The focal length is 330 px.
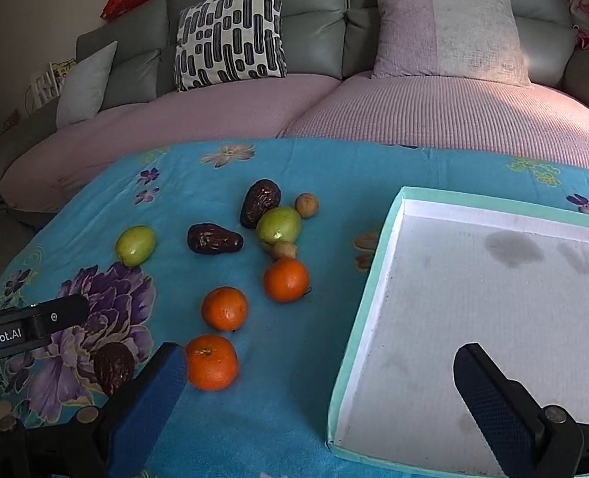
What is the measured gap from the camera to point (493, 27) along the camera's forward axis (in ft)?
1.879

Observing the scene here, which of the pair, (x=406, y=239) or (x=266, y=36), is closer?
(x=406, y=239)

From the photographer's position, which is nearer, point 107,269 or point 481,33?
point 107,269

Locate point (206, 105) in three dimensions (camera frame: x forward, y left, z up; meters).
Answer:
(0.763, 0.229, 0.343)

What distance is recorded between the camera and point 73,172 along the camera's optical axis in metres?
0.807

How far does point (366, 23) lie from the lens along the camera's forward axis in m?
0.833

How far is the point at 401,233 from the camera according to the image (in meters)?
0.284

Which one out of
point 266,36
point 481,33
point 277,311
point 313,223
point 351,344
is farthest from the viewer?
point 266,36

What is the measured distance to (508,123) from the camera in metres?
0.433

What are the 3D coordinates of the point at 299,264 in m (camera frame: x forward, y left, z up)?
(0.250, -0.003, -0.020)

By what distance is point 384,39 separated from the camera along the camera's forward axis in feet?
2.333

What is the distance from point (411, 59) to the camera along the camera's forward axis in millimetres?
670

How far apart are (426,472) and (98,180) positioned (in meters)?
0.631

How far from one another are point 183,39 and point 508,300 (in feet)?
3.715

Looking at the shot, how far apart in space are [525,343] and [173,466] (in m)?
0.251

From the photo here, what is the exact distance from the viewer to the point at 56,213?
37.47 inches

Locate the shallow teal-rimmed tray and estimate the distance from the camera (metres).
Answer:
(363, 314), 0.196 metres

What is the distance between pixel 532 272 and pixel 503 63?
0.653 metres
